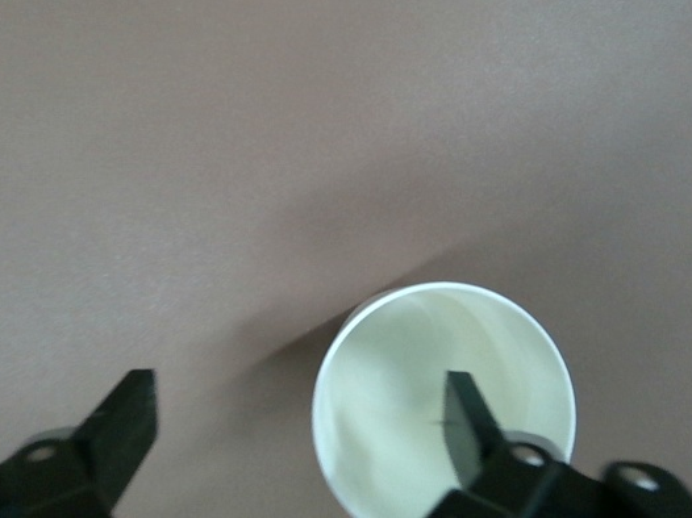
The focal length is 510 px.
Q1. I need to line up with the cup at (407, 413). How far sideways in cm?
A1. 4.3 cm right

Q2. In gripper-forward terms, how far away is the cup at (407, 413) from the tips in cm?
A2. 5.7 cm

Q3. In the wrist-mounted camera's frame, is an up or a down shift needed to point at the cup at (407, 413)?
A3. Down

